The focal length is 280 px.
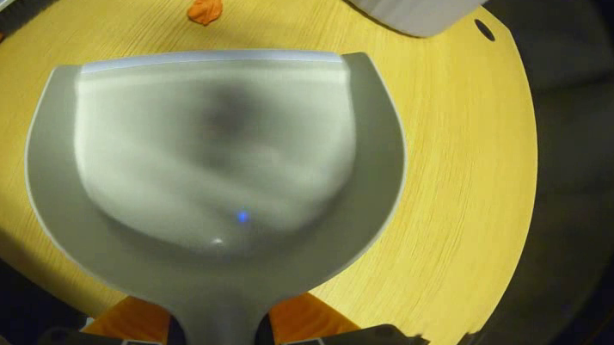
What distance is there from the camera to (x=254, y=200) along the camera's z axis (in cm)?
15.8

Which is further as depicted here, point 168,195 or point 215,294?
point 168,195

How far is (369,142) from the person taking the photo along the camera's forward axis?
0.163m

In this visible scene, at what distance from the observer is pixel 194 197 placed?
148 mm

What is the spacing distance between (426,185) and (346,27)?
198mm

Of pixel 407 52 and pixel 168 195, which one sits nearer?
pixel 168 195

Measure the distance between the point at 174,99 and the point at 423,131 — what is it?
0.765ft

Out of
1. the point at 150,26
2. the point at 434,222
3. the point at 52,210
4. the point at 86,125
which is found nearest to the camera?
the point at 52,210

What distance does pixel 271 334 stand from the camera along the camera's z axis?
0.289 ft

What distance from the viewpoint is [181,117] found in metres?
0.148

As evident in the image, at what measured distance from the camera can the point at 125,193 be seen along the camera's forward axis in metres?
0.133

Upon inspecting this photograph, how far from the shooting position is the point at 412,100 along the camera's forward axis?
0.266m

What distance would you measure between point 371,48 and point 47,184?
0.306 metres

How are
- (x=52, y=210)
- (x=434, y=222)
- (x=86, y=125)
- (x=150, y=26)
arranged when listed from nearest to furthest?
(x=52, y=210) < (x=86, y=125) < (x=150, y=26) < (x=434, y=222)

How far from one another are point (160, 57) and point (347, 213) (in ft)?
0.499

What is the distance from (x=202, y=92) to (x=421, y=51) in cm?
27.3

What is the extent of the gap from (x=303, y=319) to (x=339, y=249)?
44 mm

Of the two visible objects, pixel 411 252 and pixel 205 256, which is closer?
pixel 205 256

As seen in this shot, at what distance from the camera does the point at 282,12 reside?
237mm

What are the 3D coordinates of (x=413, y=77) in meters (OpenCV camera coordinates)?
(0.125, -0.111, 0.273)

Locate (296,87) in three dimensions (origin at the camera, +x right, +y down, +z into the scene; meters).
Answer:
(-0.005, -0.061, 0.168)

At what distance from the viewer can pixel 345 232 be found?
5.51 inches

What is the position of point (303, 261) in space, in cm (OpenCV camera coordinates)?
(0.1, 5.0, 13.4)
